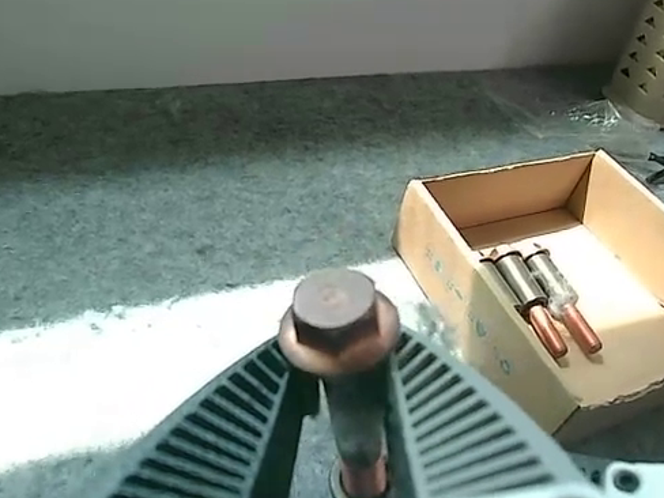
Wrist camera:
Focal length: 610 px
The point at (249, 144) and the point at (404, 461): which of them is farther from the lens? Answer in a sentence. Of the pair the point at (249, 144) and the point at (404, 461), the one farther out is the point at (249, 144).
Let me know how far beyond the point at (252, 332) the point at (442, 53) sits along the viewing direction. Answer in a sentence. Compared with the point at (252, 332), the point at (442, 53) is farther from the lens by 8.9 inches.
Is distance camera to the point at (192, 324) smaller than 18 inches? yes
Depth reading at the point at (362, 489)? Answer in a sentence. The camera's distance to the point at (362, 489) comes out to 5.4 inches.
The point at (525, 207) — depth? Answer in a sentence. The point at (525, 207) appears at a camera distance of 16.1 inches.
Q: distance between the point at (525, 207) and the point at (404, 461)? Answer in a sentence. The actual distance between the point at (525, 207) and the point at (404, 461) is close to 13.6 inches.
Kindly provide the distance between the point at (362, 489) and the point at (442, 53). Answer in a sentence. The point at (362, 489) and the point at (442, 53) sit about 18.6 inches from each other.
